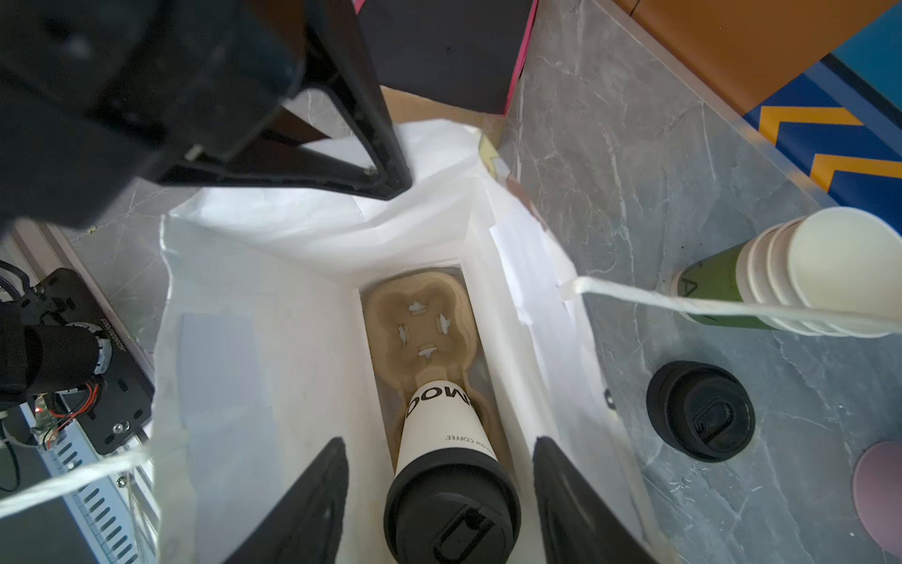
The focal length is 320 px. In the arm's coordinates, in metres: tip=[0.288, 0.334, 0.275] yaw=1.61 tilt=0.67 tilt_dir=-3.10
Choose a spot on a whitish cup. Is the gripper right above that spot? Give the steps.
Whitish cup: at (449, 430)
Going straight down, the gripper lands at: (443, 382)
Offset right in the picture ≈ 0.005 m
Offset up in the picture ≈ -0.023 m
Picture right, in the arm's axes = (cos(yaw), sin(yaw)) = (cos(1.61), sin(1.61)) = (-0.039, 0.999)
Picture up, in the arm's axes = (-sin(yaw), cos(yaw)) = (-0.999, -0.039)
Move = offset right × picture right + offset up × picture up = 0.005 × (-0.039, 0.999) + (-0.023) × (-0.999, -0.039) = (0.023, 0.006) m
Goal = tip + move = (0.288, 0.334) + (0.023, 0.006) = (0.311, 0.340) m
Length of the move = √(0.023² + 0.006²) = 0.024 m
Lined up (within 0.02 m)? 0.024 ≥ 0.02, so no
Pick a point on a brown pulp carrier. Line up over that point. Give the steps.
Brown pulp carrier: at (420, 326)
Going straight down, the gripper lands at: (443, 382)
Offset right in the picture ≈ -0.025 m
Offset up in the picture ≈ 0.050 m
Picture right, in the arm's axes = (cos(yaw), sin(yaw)) = (cos(1.61), sin(1.61)) = (-0.039, 0.999)
Picture up, in the arm's axes = (-sin(yaw), cos(yaw)) = (-0.999, -0.039)
Move = offset right × picture right + offset up × picture up = -0.025 × (-0.039, 0.999) + 0.050 × (-0.999, -0.039) = (-0.049, -0.027) m
Goal = tip + move = (0.288, 0.334) + (-0.049, -0.027) = (0.239, 0.307) m
Length of the move = √((-0.049)² + (-0.027)²) = 0.056 m
Already lined up (within 0.02 m)? 0.056 ≥ 0.02, so no
